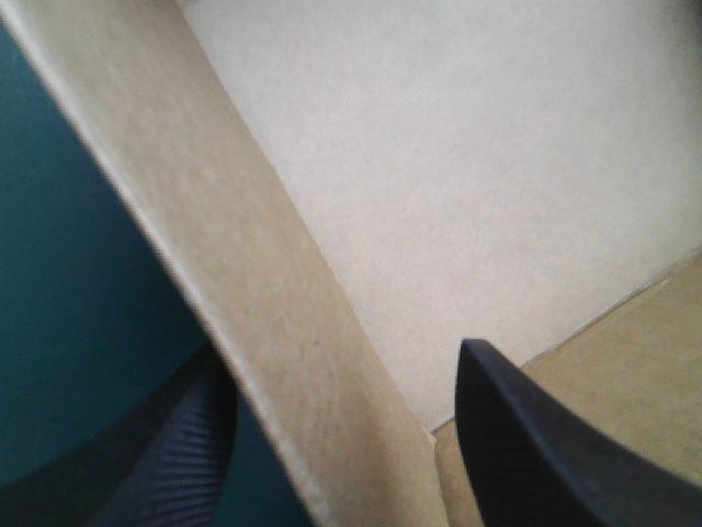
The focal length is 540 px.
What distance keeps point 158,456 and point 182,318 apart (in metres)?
0.120

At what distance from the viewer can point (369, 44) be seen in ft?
0.616

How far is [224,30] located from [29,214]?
8.7cm

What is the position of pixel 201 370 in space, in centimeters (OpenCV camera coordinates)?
(-2.6, 2.4, 9.9)

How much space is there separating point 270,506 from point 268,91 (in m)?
0.152

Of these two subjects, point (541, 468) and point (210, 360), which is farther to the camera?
point (210, 360)

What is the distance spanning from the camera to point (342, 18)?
185 millimetres

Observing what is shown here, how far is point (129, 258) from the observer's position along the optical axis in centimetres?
18.4

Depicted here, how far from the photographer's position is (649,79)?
0.210 meters

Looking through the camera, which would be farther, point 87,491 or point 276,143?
point 276,143

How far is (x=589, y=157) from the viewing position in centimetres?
20.9

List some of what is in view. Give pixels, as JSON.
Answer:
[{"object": "wall", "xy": [251, 286]}]

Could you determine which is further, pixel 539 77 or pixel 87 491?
pixel 539 77

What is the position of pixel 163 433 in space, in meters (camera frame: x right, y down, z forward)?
(-0.027, 0.029, 0.080)

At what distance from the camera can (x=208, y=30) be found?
178mm

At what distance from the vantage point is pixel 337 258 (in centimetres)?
19.5

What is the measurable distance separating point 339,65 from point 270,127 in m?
0.032

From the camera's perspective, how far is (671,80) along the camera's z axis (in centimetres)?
21.2
